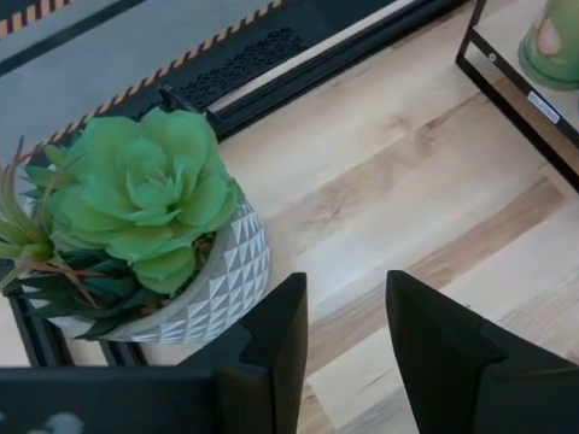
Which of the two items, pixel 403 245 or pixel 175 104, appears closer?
pixel 403 245

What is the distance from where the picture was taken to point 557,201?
0.33 meters

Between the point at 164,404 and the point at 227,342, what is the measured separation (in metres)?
0.03

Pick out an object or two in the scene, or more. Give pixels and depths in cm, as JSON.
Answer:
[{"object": "potted plant", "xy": [144, 229], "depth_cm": 19.8}]

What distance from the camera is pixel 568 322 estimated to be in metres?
0.29

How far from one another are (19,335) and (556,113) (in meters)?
0.49

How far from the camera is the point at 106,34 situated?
1637 millimetres

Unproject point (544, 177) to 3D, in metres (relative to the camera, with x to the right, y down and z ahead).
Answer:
(0.228, -0.035, 0.336)

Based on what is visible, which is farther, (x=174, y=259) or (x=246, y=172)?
(x=246, y=172)

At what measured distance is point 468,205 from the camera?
336 mm

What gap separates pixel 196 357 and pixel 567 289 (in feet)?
1.12

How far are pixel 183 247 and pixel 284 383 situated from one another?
0.457ft

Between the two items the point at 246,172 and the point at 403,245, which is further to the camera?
the point at 246,172

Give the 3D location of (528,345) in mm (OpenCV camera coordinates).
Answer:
(40, 21, 62)

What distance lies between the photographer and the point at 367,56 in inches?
15.74

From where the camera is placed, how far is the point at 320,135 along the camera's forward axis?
378 millimetres

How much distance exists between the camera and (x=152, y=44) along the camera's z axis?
5.203 feet

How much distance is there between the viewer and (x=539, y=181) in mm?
335
